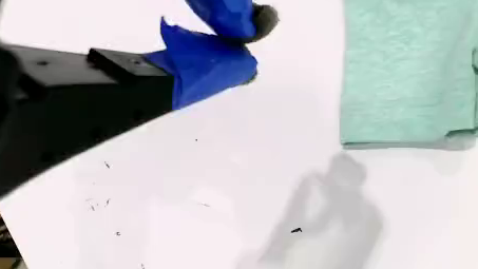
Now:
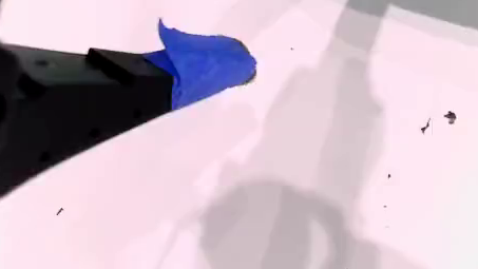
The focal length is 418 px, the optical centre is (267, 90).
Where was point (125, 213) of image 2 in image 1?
out of view
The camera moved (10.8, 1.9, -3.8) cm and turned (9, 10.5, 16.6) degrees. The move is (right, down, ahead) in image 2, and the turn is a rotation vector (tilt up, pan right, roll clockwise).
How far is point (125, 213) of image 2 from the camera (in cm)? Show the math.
In image 1: out of view, so can't triangulate
Estimated depth ≈ 18.3 cm
